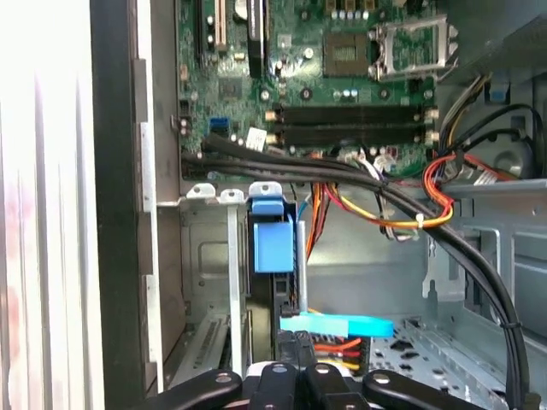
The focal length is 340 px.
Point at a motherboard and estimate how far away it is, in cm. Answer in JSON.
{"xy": [284, 77], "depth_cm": 31.9}
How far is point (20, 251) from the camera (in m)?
0.332
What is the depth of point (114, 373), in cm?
16.3
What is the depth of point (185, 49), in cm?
31.5
